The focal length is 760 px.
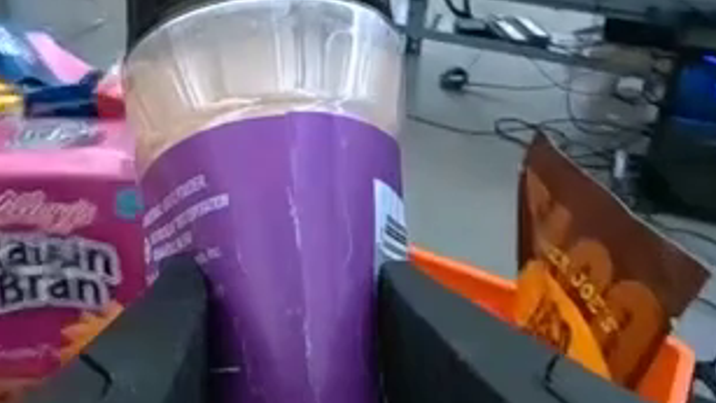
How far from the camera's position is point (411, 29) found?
9.680 ft

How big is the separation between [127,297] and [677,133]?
2185mm

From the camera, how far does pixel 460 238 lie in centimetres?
202.3

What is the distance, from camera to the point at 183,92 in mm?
102

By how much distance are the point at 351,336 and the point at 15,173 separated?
0.147m

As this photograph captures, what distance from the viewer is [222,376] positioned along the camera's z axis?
94 mm

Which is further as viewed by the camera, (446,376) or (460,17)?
(460,17)

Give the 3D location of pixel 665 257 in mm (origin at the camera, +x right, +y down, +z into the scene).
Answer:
(76, 14, 210)

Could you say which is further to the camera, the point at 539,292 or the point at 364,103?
the point at 539,292

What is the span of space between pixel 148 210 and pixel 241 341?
2.5cm

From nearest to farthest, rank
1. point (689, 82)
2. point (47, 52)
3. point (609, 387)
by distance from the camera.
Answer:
point (609, 387), point (47, 52), point (689, 82)

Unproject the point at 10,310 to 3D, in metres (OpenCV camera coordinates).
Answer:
(-0.110, 0.035, 0.226)

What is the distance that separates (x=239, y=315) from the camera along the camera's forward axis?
0.310 feet

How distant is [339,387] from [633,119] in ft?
9.290

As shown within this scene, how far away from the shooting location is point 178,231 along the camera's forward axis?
100mm

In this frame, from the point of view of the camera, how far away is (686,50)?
6.890 ft

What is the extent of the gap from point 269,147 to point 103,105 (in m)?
0.191

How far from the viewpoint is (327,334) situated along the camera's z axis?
94mm

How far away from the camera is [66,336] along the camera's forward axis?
0.234m

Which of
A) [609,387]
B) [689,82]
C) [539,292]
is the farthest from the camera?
[689,82]

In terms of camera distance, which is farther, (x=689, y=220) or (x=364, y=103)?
(x=689, y=220)

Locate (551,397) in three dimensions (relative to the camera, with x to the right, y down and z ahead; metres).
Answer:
(0.016, 0.017, 0.071)

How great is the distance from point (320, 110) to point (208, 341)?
0.034 m
